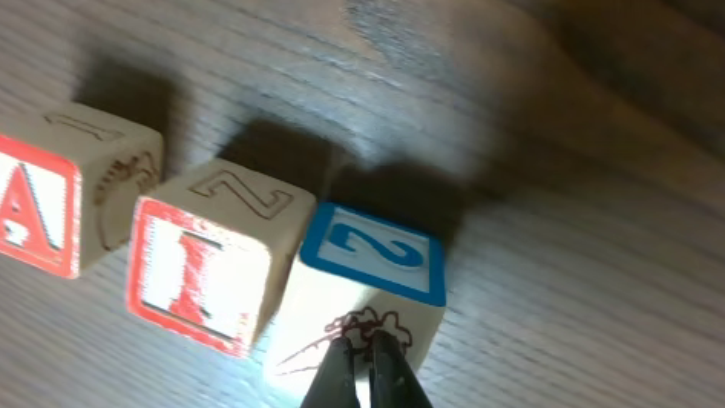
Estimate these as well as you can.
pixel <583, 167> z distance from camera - 106mm
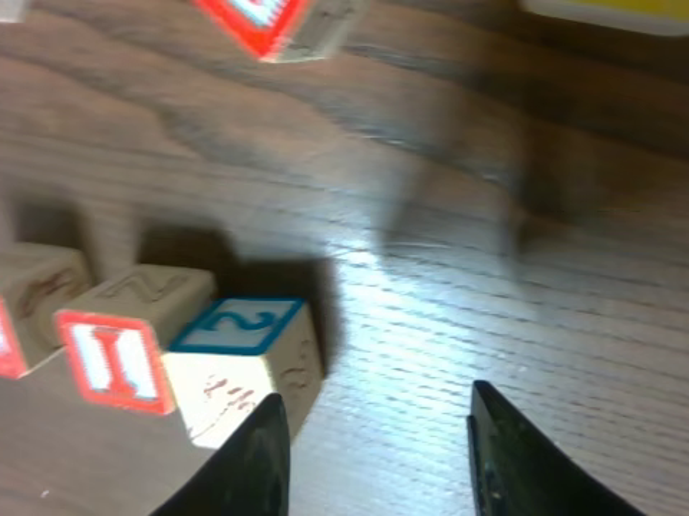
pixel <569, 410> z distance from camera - 123mm
